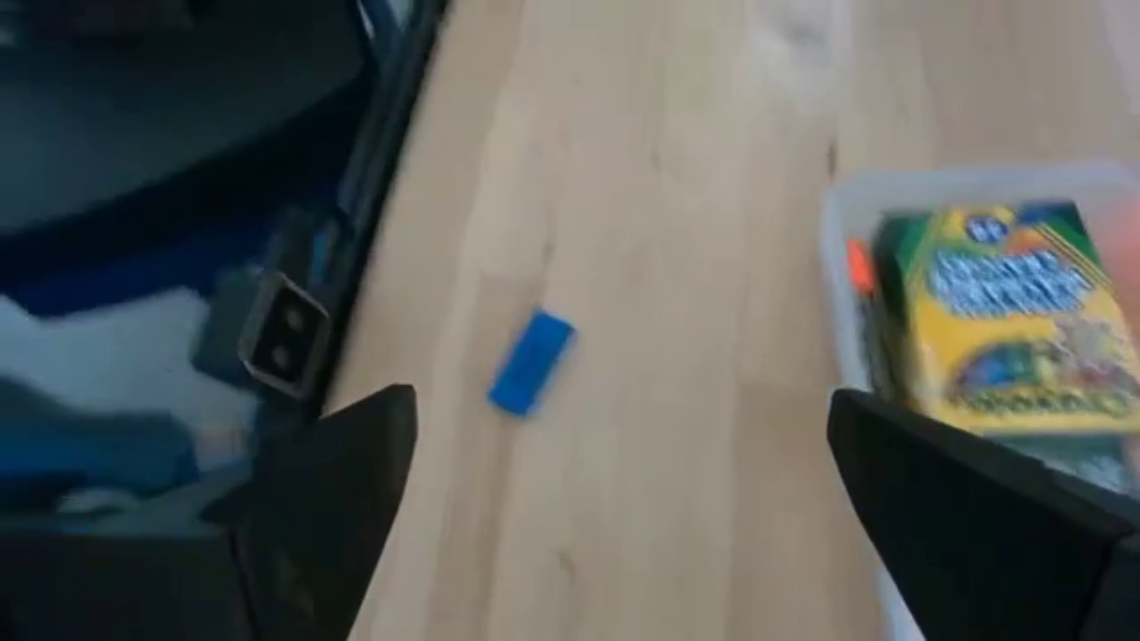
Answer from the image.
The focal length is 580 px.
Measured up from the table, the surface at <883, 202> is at 2 centimetres.
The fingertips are 14 centimetres off the table.
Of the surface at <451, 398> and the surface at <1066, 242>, the surface at <1066, 242> is higher.
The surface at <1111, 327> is 4 centimetres above the table.
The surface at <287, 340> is 3 centimetres above the table.
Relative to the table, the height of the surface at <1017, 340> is 4 centimetres.
